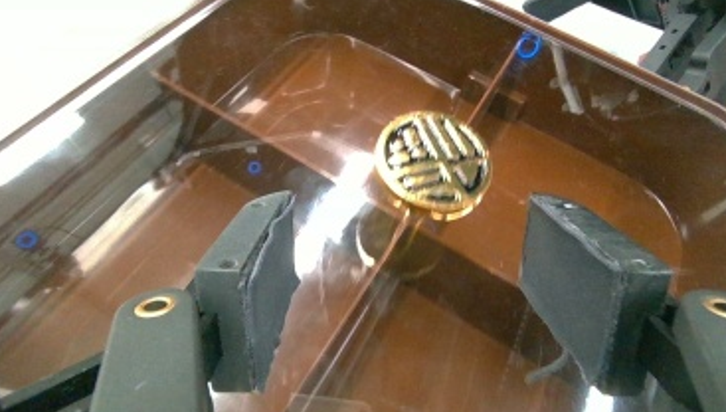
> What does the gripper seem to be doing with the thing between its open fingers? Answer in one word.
Grasping
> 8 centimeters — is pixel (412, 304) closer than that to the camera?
Nope
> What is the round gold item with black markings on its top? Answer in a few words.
A decorative lid knob
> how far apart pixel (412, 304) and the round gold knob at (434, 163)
8.7 centimeters
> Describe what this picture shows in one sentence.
An open gripper with dark padded fingers is held over a brown see-through lid or box that has a round gold-and-black knob on top and a divided interior visible beneath.
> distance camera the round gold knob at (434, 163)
12.4 centimeters
